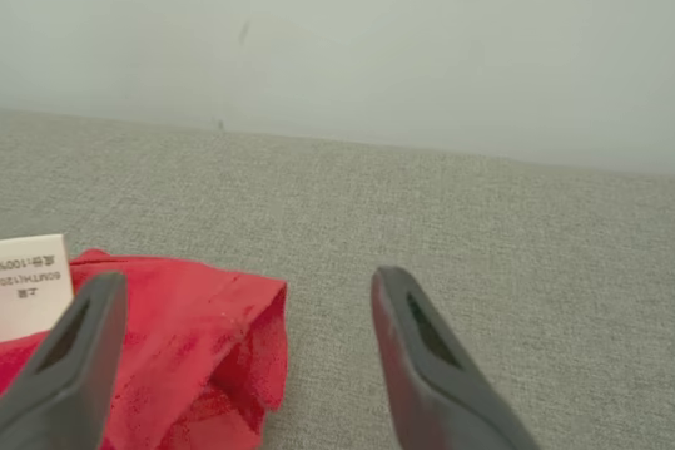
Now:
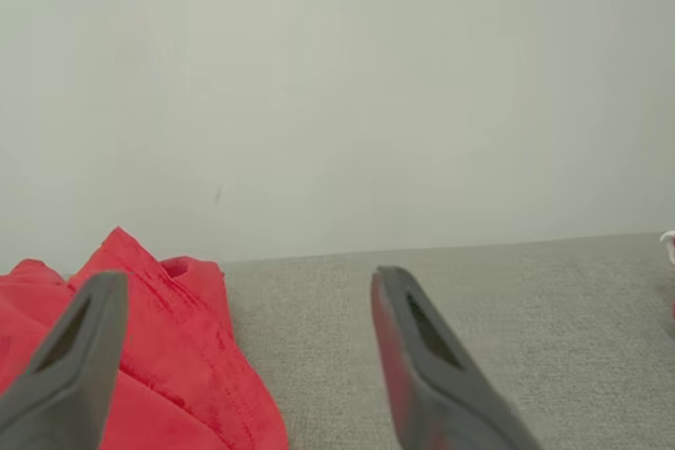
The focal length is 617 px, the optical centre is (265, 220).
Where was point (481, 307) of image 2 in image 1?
[572, 288]
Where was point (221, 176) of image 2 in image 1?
[249, 6]
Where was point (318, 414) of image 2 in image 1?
[321, 438]
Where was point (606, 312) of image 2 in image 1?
out of view
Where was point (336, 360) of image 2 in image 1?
[359, 344]
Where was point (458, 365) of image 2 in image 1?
on the gripper
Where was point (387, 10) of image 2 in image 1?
out of view
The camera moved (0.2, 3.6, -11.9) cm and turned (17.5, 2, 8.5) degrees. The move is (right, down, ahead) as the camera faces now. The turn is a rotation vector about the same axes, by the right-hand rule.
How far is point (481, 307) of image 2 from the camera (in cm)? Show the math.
Match in image 1: (572, 288)
Lens distortion: small
Without the rotation = (572, 288) rotated by (-17.5, -2, -8.5) degrees = (588, 439)
Shift in y = 439 - 307 = 132 px
Pixels from centre = 439 - 220 = 219 px
Depth = (focal length * move down - pixels from centre * move ahead) / shift = (617 * 3.6 - 219 * (-11.9)) / 132 = (2221.2 - (-2606.1)) / 132 = 4827.3 / 132 = 36.6 cm
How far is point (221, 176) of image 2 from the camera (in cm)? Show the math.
Match in image 1: (249, 6)
Lens distortion: small
Without the rotation = (249, 6) rotated by (-17.5, -2, -8.5) degrees = (213, 208)
Shift in y = 208 - 176 = 32 px
Pixels from centre = 208 - 220 = -12 px
Depth = (focal length * move down - pixels from centre * move ahead) / shift = (617 * 3.6 - (-12) * (-11.9)) / 32 = (2221.2 - 142.8) / 32 = 2078.4 / 32 = 65.0 cm
